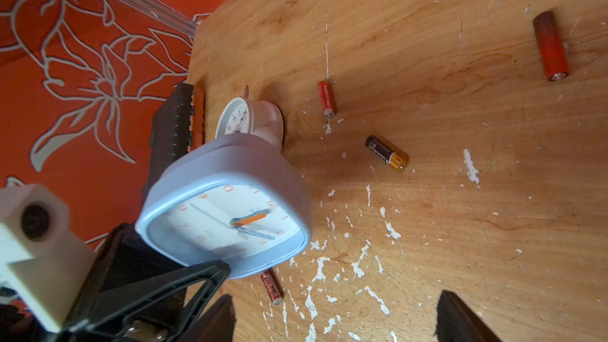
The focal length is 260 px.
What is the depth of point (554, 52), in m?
0.187
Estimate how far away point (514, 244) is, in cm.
19.0
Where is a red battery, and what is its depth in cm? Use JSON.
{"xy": [551, 47], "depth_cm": 18.9}
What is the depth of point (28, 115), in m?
0.549
